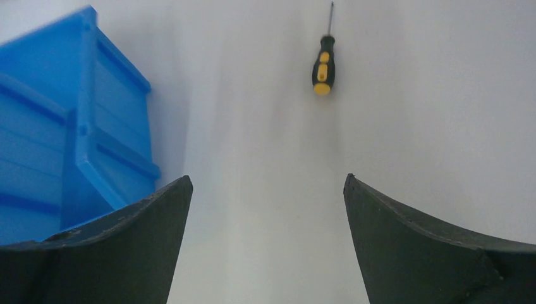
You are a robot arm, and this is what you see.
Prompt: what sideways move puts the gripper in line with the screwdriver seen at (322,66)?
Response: Should be 5.8 cm right.

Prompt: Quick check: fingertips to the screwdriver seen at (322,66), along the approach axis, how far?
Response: Approximately 17.4 cm.

